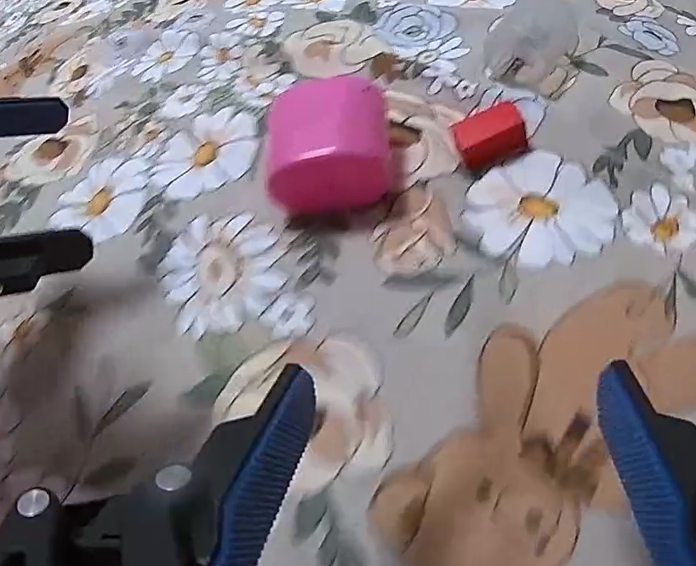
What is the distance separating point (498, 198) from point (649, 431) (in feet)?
0.634

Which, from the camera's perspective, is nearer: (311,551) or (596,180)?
(311,551)

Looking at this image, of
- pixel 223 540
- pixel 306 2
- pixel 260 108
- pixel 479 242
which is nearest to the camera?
pixel 223 540

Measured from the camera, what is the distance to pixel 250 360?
0.751 ft

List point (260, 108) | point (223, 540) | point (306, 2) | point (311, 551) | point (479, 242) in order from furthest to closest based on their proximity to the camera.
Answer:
point (306, 2) → point (260, 108) → point (479, 242) → point (311, 551) → point (223, 540)

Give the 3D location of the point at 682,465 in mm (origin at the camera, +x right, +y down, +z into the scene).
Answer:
(56, 33, 73)

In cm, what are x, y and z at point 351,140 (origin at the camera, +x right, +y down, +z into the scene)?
(0.1, -6.7, 24.2)

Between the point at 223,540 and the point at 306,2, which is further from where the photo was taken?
the point at 306,2

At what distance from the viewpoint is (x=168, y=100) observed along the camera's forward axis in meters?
0.359

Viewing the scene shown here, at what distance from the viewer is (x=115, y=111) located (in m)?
0.367

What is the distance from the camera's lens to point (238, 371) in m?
0.227

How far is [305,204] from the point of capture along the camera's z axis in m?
0.264

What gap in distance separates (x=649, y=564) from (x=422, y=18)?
392 millimetres

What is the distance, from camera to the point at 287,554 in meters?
0.172

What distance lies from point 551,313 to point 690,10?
357 millimetres

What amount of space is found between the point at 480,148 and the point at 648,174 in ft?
0.319

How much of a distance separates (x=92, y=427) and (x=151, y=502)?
17.0 centimetres

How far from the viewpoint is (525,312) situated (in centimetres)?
21.9

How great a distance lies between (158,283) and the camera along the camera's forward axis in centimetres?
26.6

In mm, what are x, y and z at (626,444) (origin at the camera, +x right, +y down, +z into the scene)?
(55, 35, 92)

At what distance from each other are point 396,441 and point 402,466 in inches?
0.42

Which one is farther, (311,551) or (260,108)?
(260,108)

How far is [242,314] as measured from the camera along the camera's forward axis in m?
0.245
